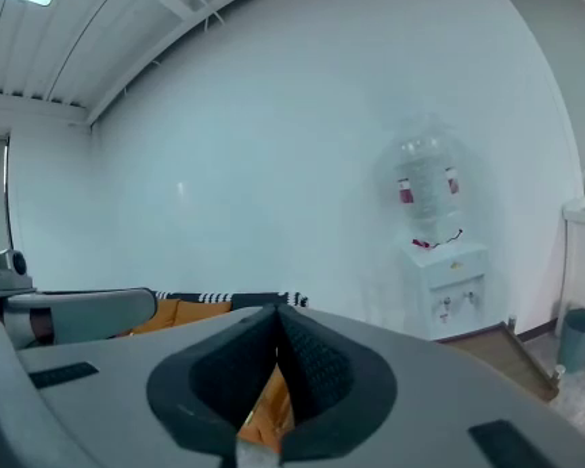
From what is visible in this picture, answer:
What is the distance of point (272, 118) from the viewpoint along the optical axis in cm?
106.4

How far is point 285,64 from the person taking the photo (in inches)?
38.28

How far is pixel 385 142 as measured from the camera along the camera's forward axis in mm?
909

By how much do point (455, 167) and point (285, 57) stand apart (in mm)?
1100

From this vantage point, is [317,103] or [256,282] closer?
[317,103]

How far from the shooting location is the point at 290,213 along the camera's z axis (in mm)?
1143

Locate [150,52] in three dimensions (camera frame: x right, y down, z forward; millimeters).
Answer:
(-1201, -1530, 1092)

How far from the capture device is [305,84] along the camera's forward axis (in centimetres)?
96.7

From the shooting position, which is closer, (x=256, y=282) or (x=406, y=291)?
(x=406, y=291)

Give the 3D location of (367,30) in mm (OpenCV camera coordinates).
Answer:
(450, -1114, 783)

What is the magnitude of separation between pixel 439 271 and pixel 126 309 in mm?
878

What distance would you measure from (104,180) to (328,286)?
2.59m

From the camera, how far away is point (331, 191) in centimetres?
104.7

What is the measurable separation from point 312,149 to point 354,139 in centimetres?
22.6

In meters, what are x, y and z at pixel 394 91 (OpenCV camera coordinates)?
(0.535, -0.705, 0.833)

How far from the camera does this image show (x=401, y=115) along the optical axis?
2.799 feet

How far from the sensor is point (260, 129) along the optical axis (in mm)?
1102

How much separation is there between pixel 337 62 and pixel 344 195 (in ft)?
2.45

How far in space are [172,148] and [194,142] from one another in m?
0.24

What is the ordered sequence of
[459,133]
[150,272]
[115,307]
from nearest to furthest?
[115,307] → [459,133] → [150,272]

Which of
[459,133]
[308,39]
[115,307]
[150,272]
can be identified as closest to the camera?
[115,307]

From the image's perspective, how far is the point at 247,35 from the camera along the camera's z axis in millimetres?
998
